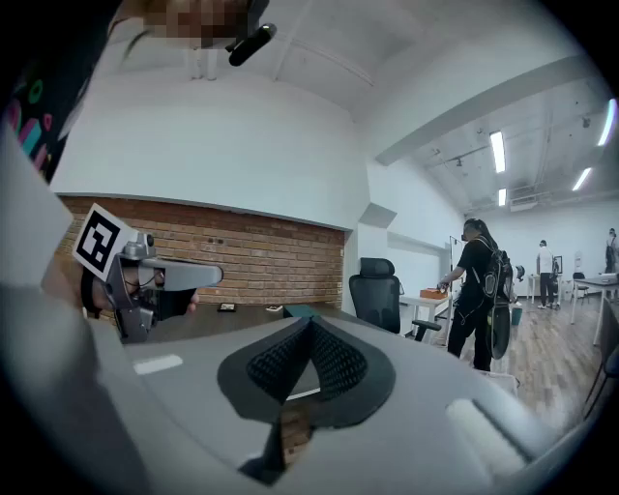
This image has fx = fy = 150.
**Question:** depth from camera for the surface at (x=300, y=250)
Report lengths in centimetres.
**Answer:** 119.0 cm.

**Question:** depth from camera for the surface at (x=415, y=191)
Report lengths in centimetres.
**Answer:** 200.0 cm.

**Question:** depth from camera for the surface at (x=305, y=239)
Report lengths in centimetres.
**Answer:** 122.0 cm.

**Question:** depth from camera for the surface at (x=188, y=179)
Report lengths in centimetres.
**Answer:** 73.6 cm.

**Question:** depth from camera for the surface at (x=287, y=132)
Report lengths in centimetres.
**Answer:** 108.6 cm.

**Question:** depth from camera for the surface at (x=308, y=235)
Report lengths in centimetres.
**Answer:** 123.3 cm.

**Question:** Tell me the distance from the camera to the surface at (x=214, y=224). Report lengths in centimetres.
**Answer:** 91.5 cm.

